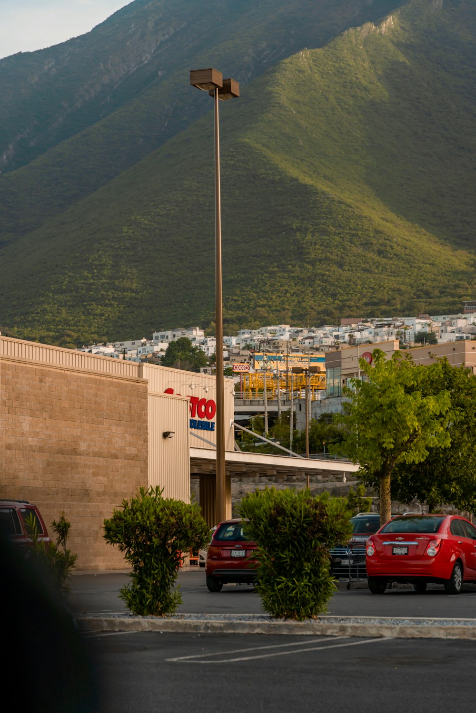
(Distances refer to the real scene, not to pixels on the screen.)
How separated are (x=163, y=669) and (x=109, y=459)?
23.5m

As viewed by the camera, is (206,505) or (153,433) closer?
(153,433)

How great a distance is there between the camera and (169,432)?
3550cm

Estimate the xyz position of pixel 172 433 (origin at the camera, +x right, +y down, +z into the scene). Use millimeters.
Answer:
(-2305, 2707, 35812)

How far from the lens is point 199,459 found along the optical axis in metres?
39.1

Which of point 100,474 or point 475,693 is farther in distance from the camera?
point 100,474

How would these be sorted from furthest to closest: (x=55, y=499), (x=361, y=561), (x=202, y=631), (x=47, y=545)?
(x=55, y=499)
(x=361, y=561)
(x=202, y=631)
(x=47, y=545)

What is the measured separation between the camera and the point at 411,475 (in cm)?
3538

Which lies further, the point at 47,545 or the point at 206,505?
the point at 206,505

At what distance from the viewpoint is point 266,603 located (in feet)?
39.6

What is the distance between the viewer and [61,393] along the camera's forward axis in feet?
97.0

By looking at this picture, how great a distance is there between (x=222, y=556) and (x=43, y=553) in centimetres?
1765

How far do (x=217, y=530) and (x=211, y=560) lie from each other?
2.08 feet

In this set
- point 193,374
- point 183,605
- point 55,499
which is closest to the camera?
point 183,605

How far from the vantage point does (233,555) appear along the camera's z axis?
1995 cm

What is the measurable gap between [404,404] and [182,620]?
18.0m

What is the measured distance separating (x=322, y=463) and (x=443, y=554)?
28977 millimetres

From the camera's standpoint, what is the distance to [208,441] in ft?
130

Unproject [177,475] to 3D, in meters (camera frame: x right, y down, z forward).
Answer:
(-2.18, 4.29, 36.56)

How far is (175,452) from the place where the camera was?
36344mm

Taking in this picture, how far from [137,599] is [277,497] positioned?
7.23ft

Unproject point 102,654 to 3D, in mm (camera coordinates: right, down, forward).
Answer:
(-319, 704, 2398)

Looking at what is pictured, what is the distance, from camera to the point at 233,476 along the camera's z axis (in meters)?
51.8
